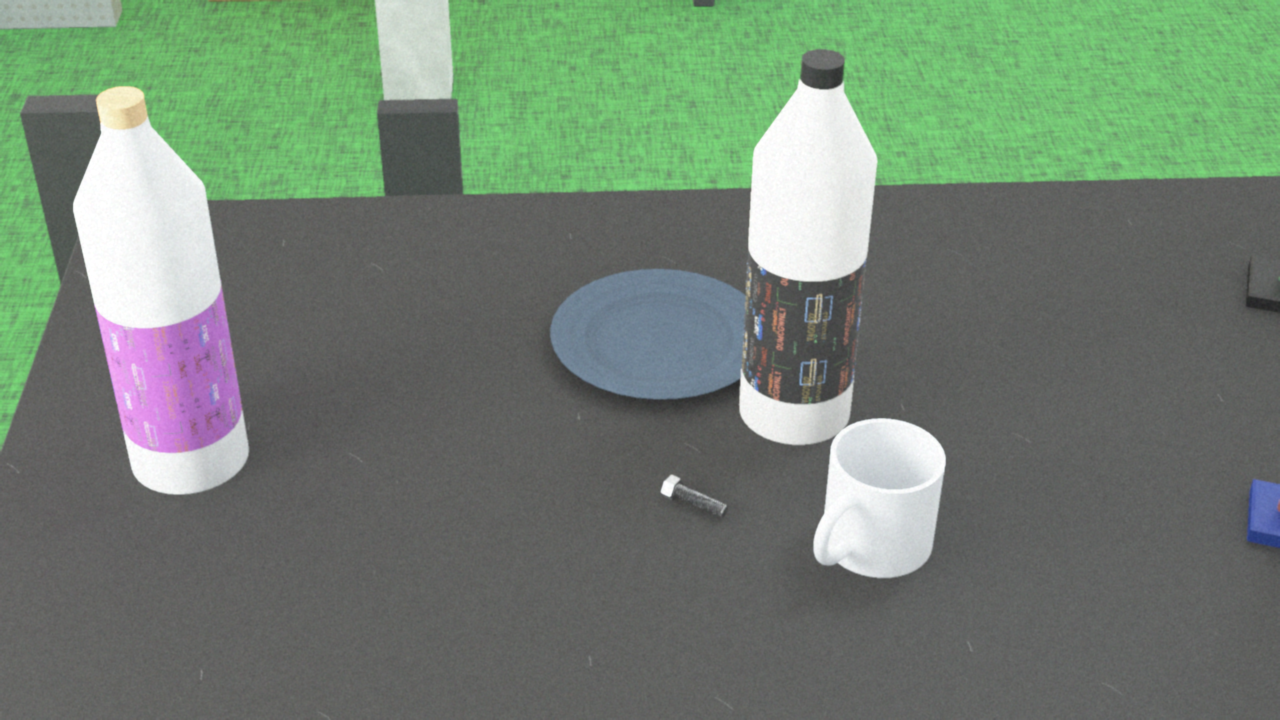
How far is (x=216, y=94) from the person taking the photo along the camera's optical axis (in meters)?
3.424

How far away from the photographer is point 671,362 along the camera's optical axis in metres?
1.423

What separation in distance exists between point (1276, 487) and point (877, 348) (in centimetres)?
33.4

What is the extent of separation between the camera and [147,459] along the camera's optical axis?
1282 millimetres

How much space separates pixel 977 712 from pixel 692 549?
23.8 centimetres

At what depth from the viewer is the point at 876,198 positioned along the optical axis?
1634 millimetres

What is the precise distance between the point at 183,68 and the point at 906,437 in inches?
102.51

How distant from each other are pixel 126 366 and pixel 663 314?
18.09 inches

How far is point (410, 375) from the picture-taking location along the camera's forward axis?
1.413 meters

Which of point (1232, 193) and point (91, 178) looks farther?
point (1232, 193)

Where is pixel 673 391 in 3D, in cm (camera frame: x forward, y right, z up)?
(137.9, 2.7, -2.5)

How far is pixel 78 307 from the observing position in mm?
1484

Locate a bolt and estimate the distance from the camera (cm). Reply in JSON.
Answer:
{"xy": [691, 496], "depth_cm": 128.3}

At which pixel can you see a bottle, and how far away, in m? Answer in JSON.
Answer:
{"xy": [806, 260], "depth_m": 1.243}

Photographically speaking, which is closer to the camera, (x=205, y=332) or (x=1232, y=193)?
(x=205, y=332)

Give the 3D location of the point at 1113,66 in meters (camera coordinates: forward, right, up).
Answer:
(3.550, 0.971, 0.602)

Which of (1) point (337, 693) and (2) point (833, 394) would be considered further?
(2) point (833, 394)

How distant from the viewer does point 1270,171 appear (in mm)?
3227

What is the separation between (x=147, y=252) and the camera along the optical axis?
1.166 metres
